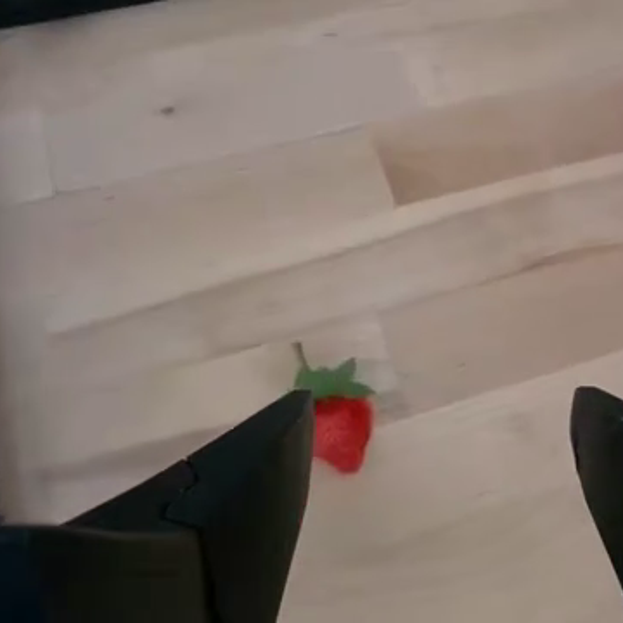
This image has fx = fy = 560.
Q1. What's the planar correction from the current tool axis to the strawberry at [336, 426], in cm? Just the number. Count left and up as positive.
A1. (2.6, -5.8)

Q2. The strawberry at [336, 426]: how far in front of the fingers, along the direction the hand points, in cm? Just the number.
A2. 9.2

